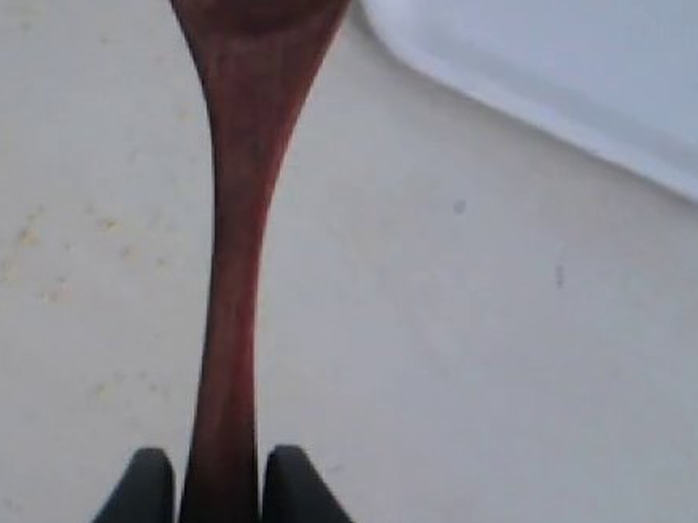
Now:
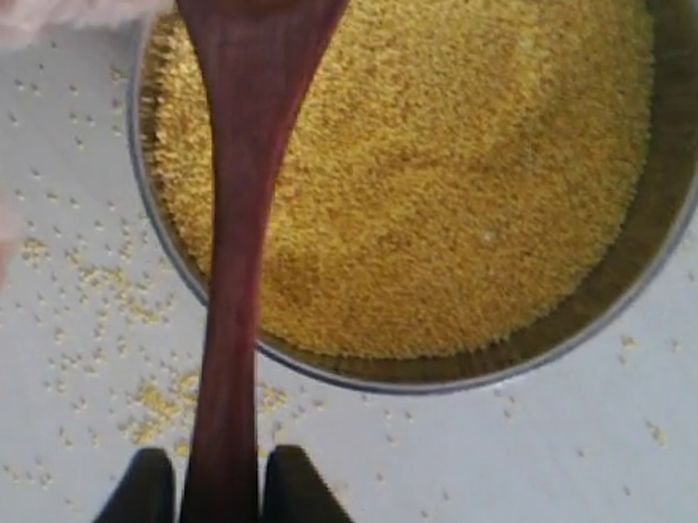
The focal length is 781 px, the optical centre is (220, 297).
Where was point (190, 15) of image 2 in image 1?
moved
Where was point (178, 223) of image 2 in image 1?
out of view
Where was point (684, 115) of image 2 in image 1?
out of view
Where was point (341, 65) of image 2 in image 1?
out of view
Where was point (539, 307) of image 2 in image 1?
out of view
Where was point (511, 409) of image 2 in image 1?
[28, 29]
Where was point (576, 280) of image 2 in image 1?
out of view
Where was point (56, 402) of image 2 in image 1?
out of view
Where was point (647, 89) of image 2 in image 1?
out of view
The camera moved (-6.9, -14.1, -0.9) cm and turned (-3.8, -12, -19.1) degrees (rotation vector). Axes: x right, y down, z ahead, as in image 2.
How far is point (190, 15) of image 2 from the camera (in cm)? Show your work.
Match in image 1: it moved, so can't triangulate
Estimated depth ≈ 11.3 cm
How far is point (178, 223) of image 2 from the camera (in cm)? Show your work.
Match in image 1: out of view, so can't triangulate
Estimated depth ≈ 21.3 cm
